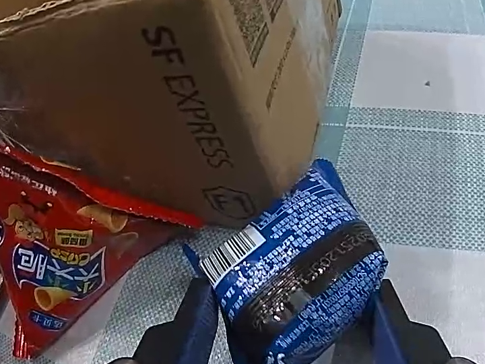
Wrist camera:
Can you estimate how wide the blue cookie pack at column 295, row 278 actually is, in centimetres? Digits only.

6

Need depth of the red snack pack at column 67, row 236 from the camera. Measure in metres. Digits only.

0.14

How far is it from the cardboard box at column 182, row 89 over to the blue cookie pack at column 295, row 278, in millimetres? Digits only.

63

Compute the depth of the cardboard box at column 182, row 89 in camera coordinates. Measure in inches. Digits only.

4

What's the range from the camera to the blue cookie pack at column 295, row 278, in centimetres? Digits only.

12

